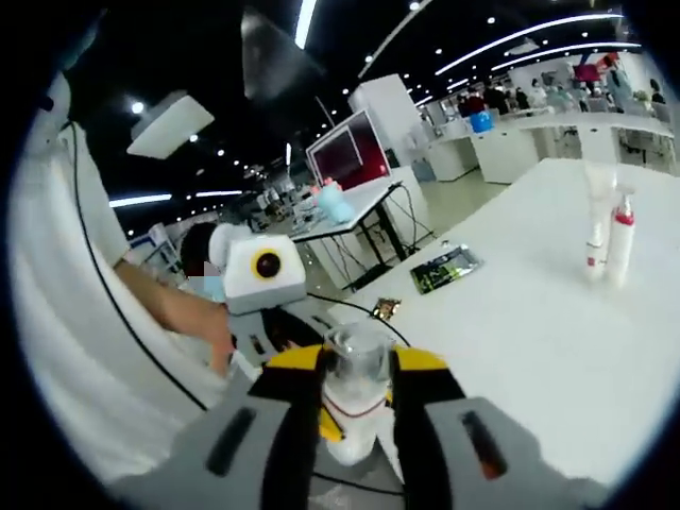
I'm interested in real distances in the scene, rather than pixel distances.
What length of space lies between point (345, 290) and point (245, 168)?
4.316 meters

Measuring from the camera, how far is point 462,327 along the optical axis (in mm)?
318

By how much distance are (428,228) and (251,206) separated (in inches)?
169.83

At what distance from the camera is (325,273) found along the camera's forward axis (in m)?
2.752

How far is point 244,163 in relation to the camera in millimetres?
4660

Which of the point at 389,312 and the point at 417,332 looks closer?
the point at 417,332

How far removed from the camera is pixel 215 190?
15.213ft

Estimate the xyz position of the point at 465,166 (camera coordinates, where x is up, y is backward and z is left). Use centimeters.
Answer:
(148.2, -345.5, -198.3)

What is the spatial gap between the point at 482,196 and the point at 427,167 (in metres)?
1.767

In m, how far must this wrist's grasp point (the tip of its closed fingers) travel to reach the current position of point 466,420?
0.086

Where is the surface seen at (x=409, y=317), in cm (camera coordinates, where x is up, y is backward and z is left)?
(-13.1, -40.4, -10.4)

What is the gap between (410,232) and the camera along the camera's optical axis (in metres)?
2.205

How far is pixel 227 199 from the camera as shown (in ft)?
15.682

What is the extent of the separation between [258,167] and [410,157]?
353.8cm

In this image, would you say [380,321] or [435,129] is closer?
[380,321]

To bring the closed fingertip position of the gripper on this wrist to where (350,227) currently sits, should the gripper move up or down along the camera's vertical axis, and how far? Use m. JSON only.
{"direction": "up", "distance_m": 0.103}

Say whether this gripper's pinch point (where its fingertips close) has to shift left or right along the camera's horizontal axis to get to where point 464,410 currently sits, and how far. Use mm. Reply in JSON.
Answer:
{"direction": "right", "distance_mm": 22}

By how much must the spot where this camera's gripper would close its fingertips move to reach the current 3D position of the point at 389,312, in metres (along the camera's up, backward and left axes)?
(-0.076, -0.313, -0.059)

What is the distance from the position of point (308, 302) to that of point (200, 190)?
233.87 inches

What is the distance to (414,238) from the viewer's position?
7.228 feet

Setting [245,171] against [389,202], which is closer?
[389,202]

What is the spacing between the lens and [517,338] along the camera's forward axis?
9.46 inches

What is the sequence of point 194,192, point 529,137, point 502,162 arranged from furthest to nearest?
point 194,192
point 502,162
point 529,137

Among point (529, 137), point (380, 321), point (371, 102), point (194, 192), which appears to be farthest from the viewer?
point (194, 192)

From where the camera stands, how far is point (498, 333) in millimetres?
269

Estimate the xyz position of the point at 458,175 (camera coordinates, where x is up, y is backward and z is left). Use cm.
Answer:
(128.9, -349.0, -182.0)

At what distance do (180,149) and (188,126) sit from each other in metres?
1.195
